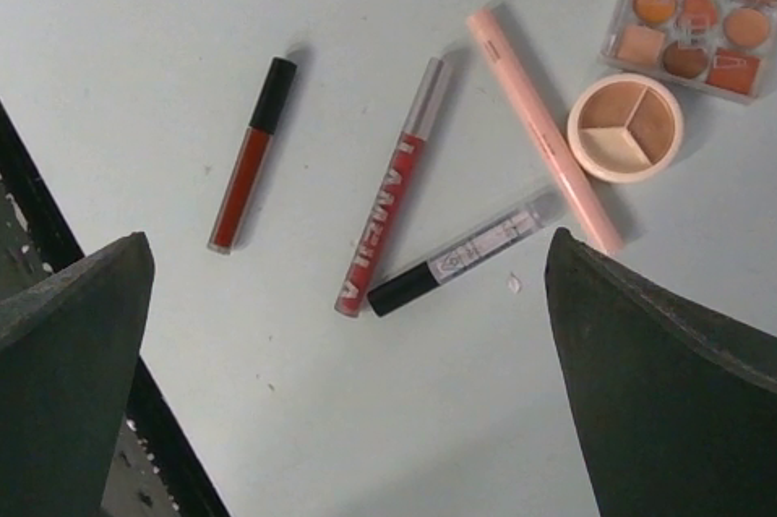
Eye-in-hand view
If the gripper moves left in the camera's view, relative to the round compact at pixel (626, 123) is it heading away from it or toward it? Away from it.
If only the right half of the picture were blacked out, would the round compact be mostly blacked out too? Yes.
